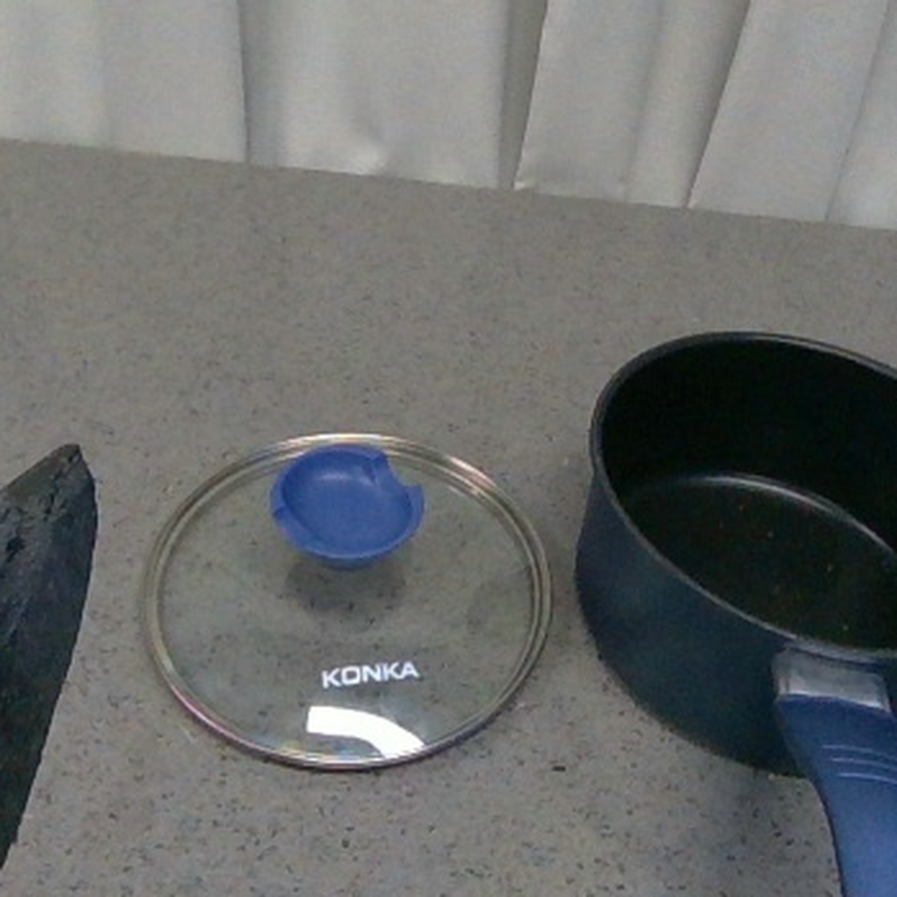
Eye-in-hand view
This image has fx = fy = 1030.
What's the distance from my viewpoint to the lid located at (343, 602) (centimeters)?
Answer: 41.9 centimetres
Give the pixel coordinates of a pot.
Answer: (695, 602)
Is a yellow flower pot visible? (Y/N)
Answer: N
